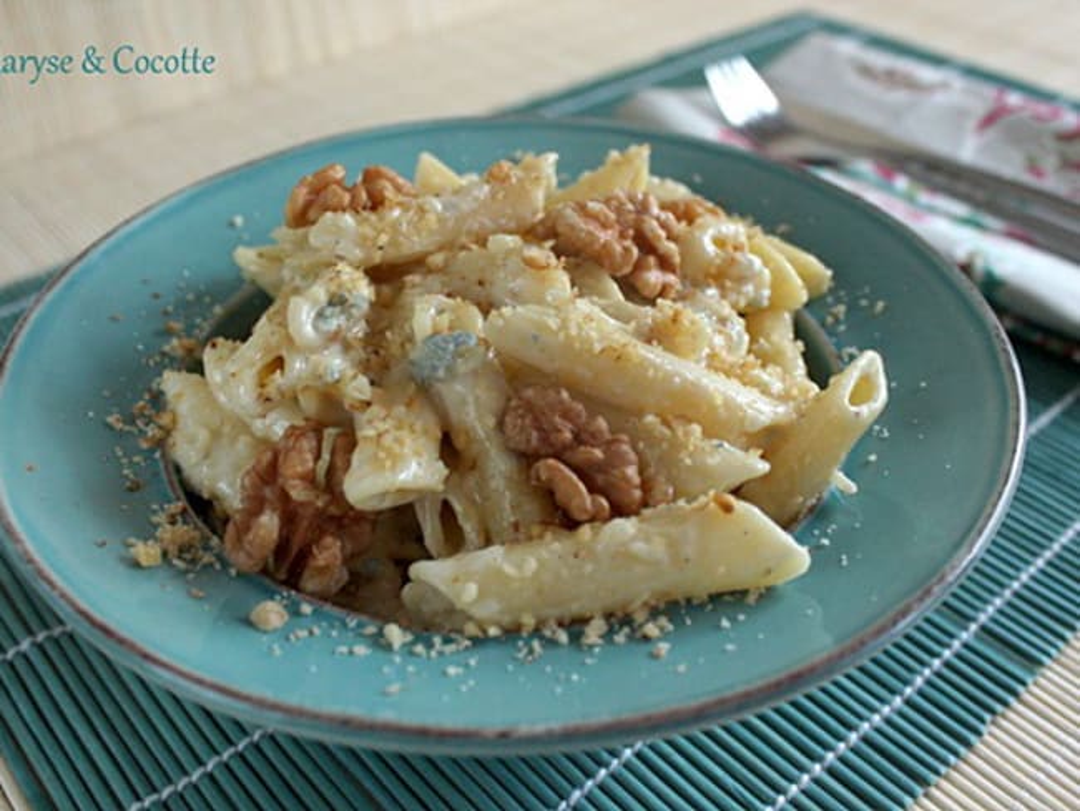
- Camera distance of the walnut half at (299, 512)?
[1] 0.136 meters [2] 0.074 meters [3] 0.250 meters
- 3
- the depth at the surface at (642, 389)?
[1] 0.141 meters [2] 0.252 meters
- 2
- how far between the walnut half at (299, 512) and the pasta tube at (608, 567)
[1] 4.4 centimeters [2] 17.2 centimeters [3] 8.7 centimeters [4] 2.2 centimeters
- 1
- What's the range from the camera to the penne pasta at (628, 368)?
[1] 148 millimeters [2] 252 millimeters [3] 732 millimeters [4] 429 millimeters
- 2
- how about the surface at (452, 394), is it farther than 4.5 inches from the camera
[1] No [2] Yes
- 2
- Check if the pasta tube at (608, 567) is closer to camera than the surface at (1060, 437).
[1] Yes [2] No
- 1
